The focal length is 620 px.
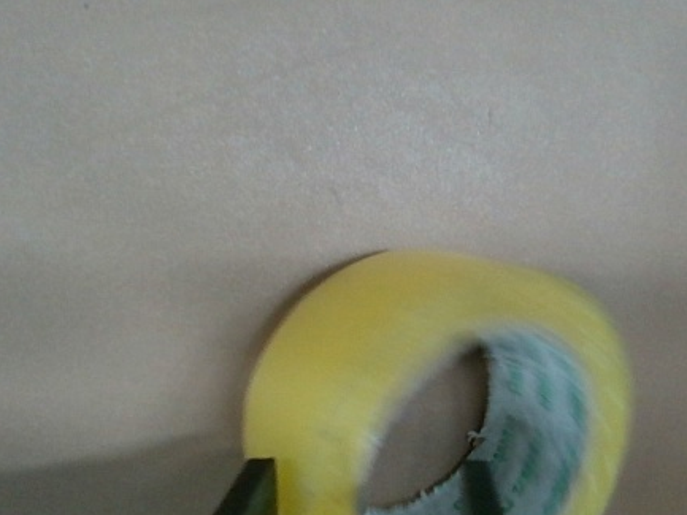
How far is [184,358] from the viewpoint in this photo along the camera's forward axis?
0.184m

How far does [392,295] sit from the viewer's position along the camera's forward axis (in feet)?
0.537

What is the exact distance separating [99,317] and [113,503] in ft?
0.177

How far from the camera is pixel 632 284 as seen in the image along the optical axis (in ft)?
0.785

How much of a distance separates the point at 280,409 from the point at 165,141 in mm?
81

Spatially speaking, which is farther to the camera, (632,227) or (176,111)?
(632,227)

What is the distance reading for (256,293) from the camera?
19.0 centimetres

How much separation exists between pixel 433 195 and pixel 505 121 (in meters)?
0.039

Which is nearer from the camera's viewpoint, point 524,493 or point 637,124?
point 524,493

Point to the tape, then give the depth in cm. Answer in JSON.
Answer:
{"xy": [354, 357], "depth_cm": 15.5}

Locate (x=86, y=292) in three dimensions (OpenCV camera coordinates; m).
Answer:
(-0.070, 0.010, 0.175)

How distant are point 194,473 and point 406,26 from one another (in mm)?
155

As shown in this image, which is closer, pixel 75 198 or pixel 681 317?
pixel 75 198

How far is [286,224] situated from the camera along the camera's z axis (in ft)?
0.628

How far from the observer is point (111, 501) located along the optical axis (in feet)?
0.591

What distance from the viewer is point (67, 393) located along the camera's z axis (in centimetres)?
17.5

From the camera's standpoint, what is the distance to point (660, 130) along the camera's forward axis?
23.9cm

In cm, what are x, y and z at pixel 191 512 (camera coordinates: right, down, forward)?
(-4.6, 7.7, 18.7)
